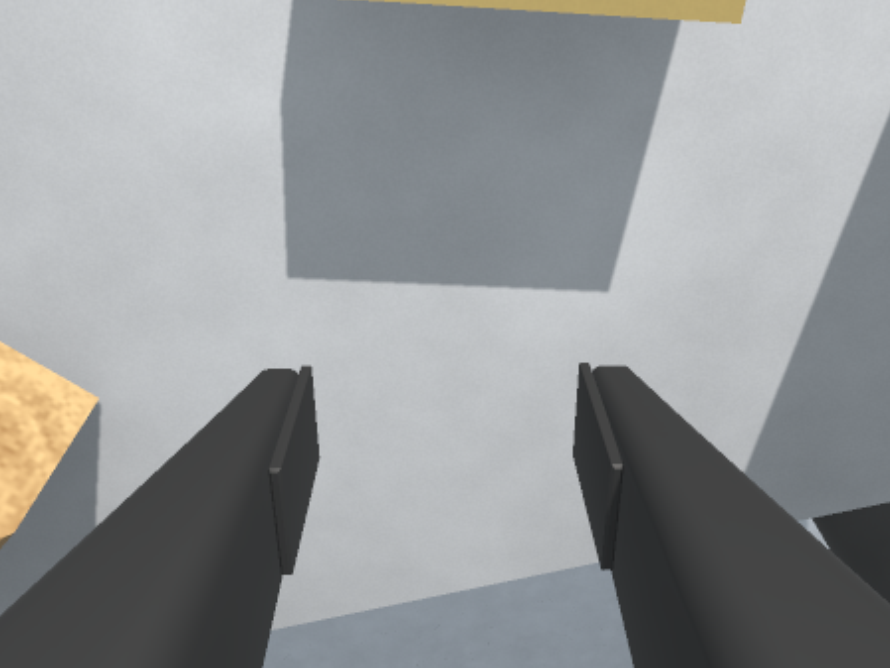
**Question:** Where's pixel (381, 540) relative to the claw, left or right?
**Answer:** left

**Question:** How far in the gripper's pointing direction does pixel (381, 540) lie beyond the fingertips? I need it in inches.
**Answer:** 3.3 in

